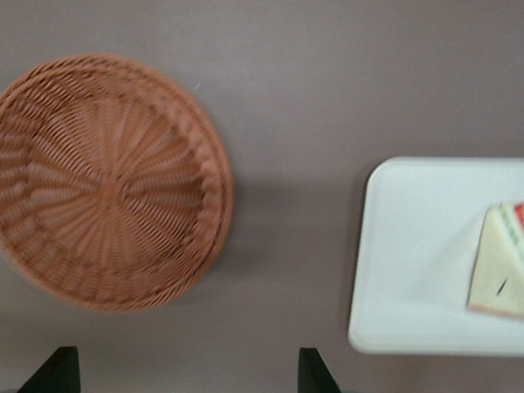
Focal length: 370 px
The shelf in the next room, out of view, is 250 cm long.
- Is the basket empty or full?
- Empty
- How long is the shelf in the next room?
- 250 cm
- How far left/right must the TCP travel to sit in line with the basket at (101, 181), in centimeters? Tell me briefly.
- Around 13.1 cm left.
- how far till the fingertips are even with the tray at (409, 266)
[centimeters] Tell me briefly.
- About 31.9 cm along the axis.
- What forward distance along the tool axis separates the fingertips from the basket at (101, 181), in centimeters? Tell me briefly.
- Roughly 30.7 cm.
- how far up or down should you move the gripper, in its own frame, to line up on the basket at (101, 181), in centimeters? Tell me briefly.
- 6.6 cm up in the wrist view.
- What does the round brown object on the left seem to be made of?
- Woven wicker or rattan
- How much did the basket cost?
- Can't tell from the photo
